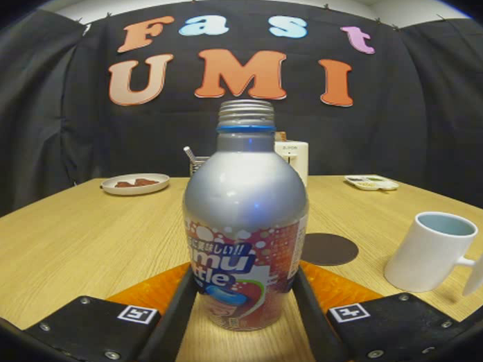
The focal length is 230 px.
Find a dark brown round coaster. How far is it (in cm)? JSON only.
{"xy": [329, 250], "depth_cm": 23.6}
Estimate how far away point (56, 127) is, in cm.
66.8
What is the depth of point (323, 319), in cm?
7.3
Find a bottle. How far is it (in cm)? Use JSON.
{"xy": [246, 203], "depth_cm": 9.5}
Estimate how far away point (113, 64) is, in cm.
65.6
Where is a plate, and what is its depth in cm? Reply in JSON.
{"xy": [125, 191], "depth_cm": 49.0}
